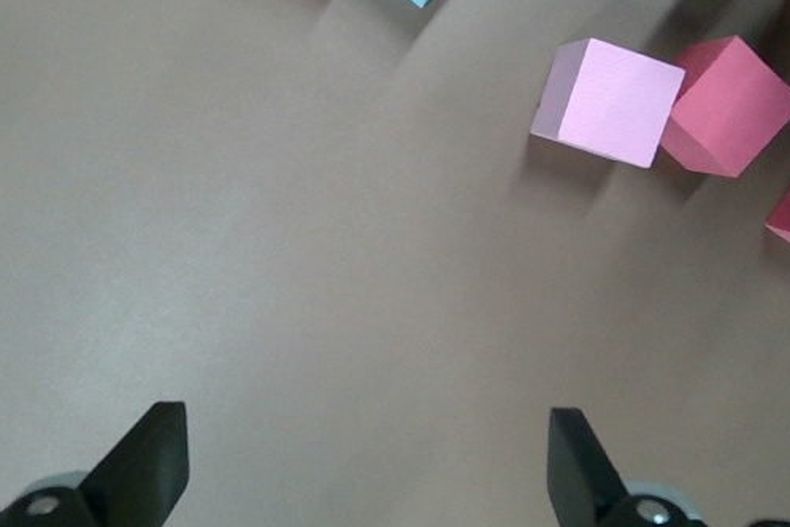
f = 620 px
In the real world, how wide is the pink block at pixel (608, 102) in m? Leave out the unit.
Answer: 0.077
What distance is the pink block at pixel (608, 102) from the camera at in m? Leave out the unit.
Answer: 0.350
